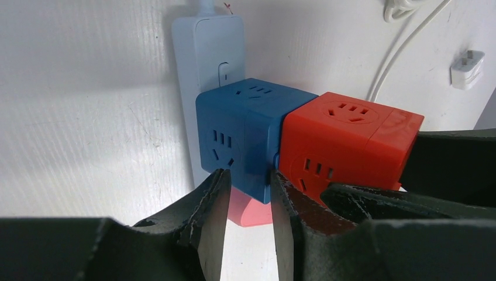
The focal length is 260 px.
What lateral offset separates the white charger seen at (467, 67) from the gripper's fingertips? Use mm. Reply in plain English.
Taken left-right from the claw, the white charger seen at (467, 67) is located 336 millimetres to the right.

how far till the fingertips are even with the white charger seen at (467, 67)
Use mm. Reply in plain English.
Along the gripper's pointing direction, the white charger seen at (467, 67) lies ahead of the fingertips by 248 millimetres.

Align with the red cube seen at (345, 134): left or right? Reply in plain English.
The red cube seen at (345, 134) is positioned to the gripper's right.

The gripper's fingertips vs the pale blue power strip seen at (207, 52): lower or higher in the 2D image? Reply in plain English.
The gripper's fingertips are lower in the 2D image.

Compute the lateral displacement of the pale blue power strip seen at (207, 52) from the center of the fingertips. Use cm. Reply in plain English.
To be in line with the pale blue power strip seen at (207, 52), the fingertips should slide 2.6 centimetres to the left.

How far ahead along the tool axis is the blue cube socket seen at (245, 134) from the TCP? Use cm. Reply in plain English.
In the pointing direction, the distance still to close between the jaws and the blue cube socket seen at (245, 134) is 1.7 centimetres.

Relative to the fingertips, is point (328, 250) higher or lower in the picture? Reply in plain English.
Point (328, 250) is lower in the picture.

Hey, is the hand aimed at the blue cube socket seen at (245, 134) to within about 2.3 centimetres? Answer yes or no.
yes

